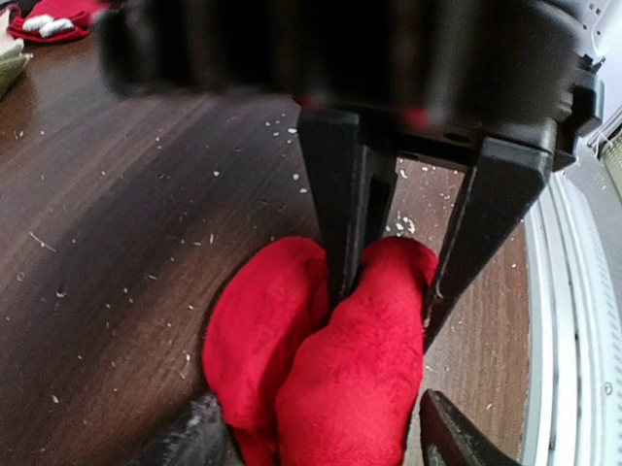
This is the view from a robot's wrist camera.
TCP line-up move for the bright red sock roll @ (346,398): Right 1 cm; up 2 cm.
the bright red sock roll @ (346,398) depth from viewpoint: 7 cm.
